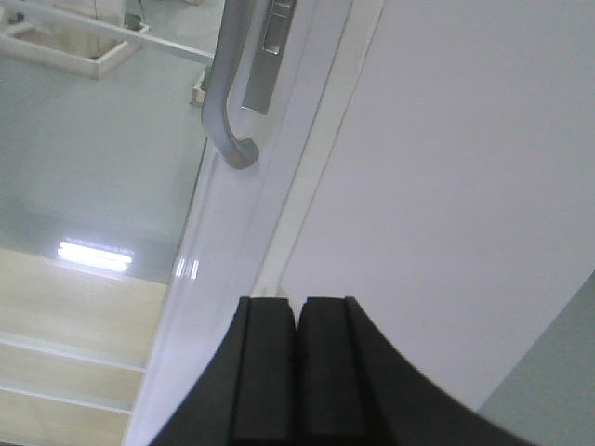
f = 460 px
When the handle at <224, 92> and the spot at <227, 182> are compared by camera distance, the farther is the spot at <227, 182>.
Subtracting the depth of the spot at <566, 49> from that of the spot at <399, 208> gives 85 millimeters.
Measured from the camera, the closer of the spot at <448, 143> and the spot at <326, 275> is the spot at <448, 143>.
The estimated distance from the spot at <192, 294> to the handle at <224, 92> is 284 millimeters.
From the viewpoint of this photo, the spot at <192, 294> is 595 millimeters away.
The spot at <232, 308> appears at a camera distance of 604 millimeters.
